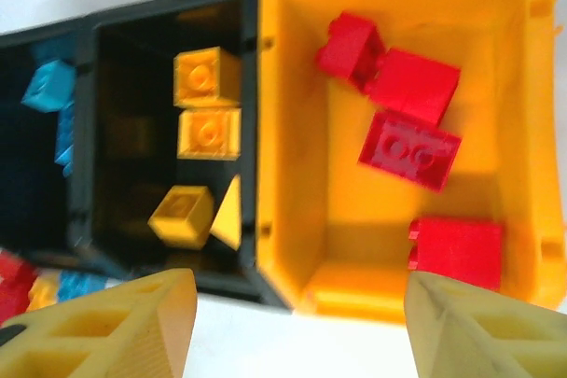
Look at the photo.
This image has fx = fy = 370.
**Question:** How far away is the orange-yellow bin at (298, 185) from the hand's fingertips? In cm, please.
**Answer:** 10.2

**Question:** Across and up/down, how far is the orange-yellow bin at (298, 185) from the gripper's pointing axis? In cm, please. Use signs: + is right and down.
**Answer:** (-0.1, 2.9)

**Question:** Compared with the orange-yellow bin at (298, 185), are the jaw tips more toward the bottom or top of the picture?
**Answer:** bottom

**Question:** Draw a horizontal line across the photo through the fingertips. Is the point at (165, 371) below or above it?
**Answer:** below

